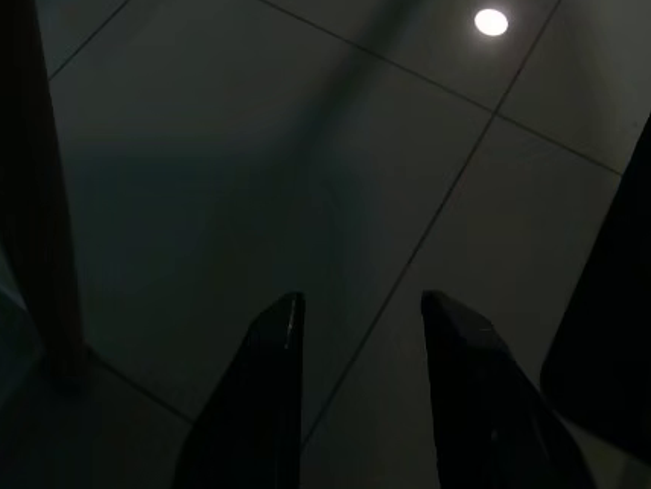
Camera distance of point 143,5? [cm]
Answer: 91.7 centimeters.
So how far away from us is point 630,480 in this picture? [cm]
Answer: 68.1 centimeters.
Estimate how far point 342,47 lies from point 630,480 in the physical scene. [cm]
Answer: 68.3 centimeters.
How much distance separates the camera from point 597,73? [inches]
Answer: 35.3 inches.
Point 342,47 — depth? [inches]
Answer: 35.5 inches.
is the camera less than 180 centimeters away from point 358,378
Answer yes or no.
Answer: Yes.
